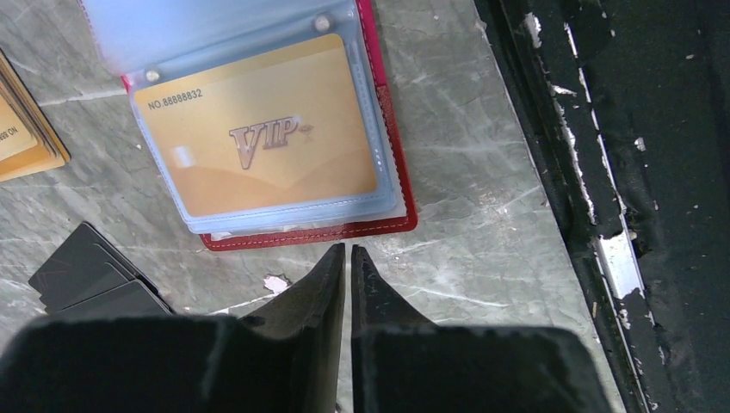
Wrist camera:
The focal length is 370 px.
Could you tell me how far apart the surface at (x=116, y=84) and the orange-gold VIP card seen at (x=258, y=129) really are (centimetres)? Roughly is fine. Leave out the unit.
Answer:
7
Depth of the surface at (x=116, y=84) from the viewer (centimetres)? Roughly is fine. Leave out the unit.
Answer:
15
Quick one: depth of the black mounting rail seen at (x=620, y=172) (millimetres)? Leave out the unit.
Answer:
124
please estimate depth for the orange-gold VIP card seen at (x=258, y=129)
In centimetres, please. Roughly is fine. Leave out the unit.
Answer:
13
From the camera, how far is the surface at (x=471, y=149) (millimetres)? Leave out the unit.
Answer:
132
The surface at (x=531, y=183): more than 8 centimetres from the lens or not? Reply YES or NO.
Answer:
YES.
